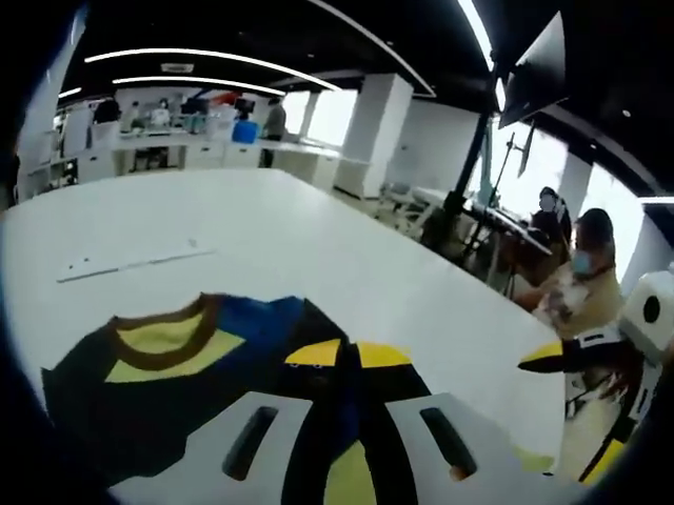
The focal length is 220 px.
camera-to-point at <472, 161> distance (m): 0.6
the point at <241, 189> → the point at <405, 76> length (m): 4.5
distance camera to the point at <276, 114> (m): 3.7
